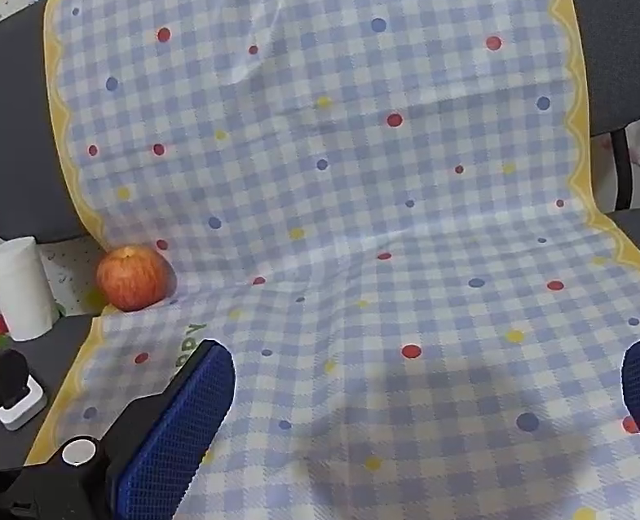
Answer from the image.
The camera's distance to point (x=289, y=33) comes out to 0.461 m.
The camera's distance to point (x=624, y=226) comes out to 0.453 m.
The depth at point (x=244, y=250) is 0.555 m.
The vector from point (x=530, y=31) to point (x=244, y=250) has a length of 0.384 m.
